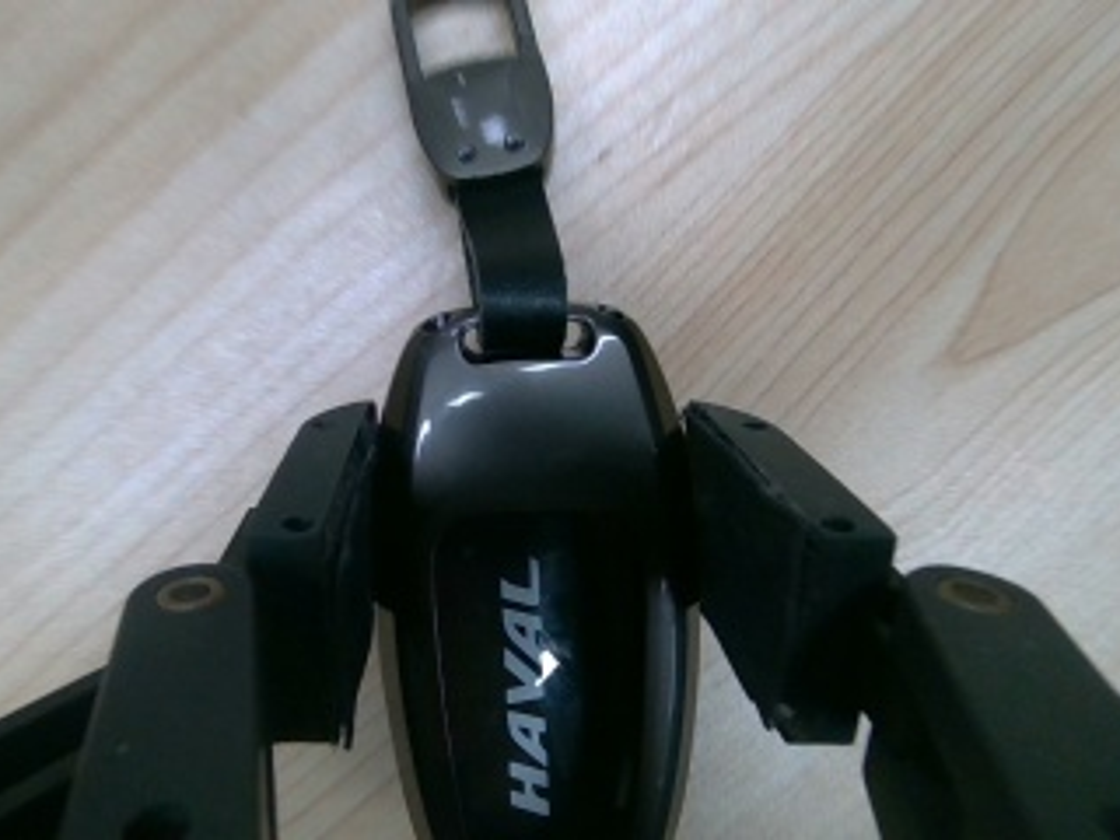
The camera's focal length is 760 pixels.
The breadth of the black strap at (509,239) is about 1.1cm.
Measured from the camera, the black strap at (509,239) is 9.2cm away.
